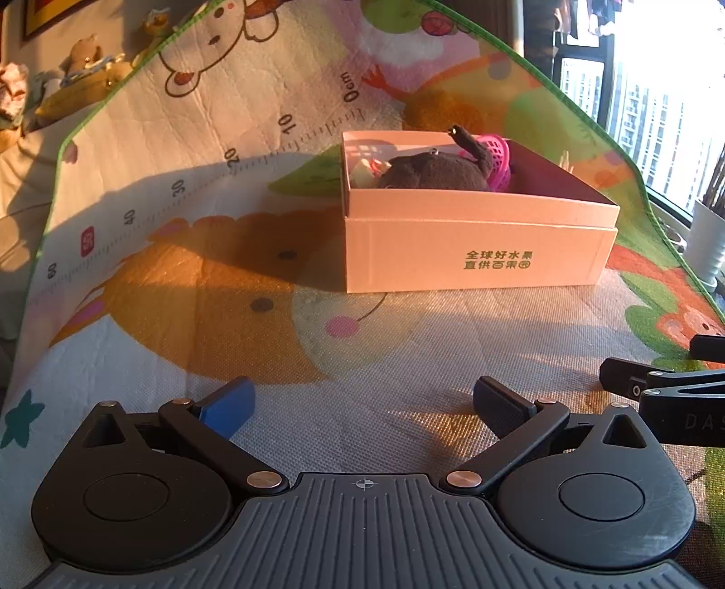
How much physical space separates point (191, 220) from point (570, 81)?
3401 mm

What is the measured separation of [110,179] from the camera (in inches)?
18.05

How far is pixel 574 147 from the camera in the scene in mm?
359

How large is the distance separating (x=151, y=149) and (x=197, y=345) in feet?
1.537

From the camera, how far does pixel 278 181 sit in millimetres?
399

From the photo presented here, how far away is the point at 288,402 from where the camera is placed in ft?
0.499

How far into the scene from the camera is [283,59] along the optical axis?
39.1 centimetres

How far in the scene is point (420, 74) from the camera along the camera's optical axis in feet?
1.203

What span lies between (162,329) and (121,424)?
0.128m

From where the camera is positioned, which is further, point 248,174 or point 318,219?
point 248,174

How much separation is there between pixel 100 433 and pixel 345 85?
47.1cm

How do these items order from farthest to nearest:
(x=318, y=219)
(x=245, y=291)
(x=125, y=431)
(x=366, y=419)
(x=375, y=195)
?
(x=318, y=219) > (x=245, y=291) > (x=375, y=195) > (x=366, y=419) > (x=125, y=431)

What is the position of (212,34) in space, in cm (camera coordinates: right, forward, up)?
(-23.6, 36.7, 41.4)

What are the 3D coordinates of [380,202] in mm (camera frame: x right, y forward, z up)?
(9, 181, 53)

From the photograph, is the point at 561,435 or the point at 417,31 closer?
the point at 561,435

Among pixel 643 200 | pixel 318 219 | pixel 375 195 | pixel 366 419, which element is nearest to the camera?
pixel 366 419

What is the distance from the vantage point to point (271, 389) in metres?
0.158

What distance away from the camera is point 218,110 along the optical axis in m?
0.426

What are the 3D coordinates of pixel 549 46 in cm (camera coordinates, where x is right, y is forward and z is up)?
(61.1, 74.9, 82.8)

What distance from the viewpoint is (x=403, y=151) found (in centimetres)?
32.3

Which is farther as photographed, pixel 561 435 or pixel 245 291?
pixel 245 291

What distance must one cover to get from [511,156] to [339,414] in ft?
1.024

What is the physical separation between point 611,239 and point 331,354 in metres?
0.215
